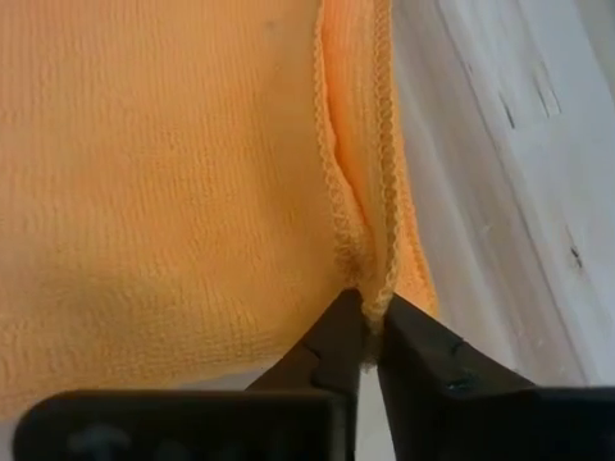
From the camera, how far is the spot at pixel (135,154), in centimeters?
I'd estimate 13.2 cm.

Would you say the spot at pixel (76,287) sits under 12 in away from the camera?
Yes

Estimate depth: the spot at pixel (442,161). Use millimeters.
Maybe 177 mm.

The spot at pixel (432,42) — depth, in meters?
It's 0.186 m away.

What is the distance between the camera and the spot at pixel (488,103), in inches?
It's roughly 7.6 in from the lens.

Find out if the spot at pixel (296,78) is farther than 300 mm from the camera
No

